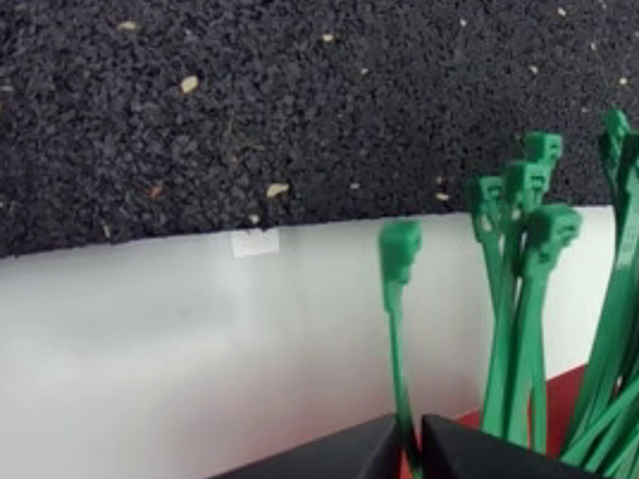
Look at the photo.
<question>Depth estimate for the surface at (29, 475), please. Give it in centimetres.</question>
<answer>Approximately 13.4 centimetres.</answer>
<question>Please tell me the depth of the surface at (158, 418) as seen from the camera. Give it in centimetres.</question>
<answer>15.1 centimetres from the camera.</answer>
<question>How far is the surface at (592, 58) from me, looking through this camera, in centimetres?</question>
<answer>Close to 20.2 centimetres.</answer>
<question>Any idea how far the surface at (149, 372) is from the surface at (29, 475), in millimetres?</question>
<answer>They're about 51 millimetres apart.</answer>
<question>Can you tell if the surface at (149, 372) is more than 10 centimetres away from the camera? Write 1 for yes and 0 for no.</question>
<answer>1</answer>
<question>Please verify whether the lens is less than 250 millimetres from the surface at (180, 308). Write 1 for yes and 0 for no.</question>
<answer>1</answer>
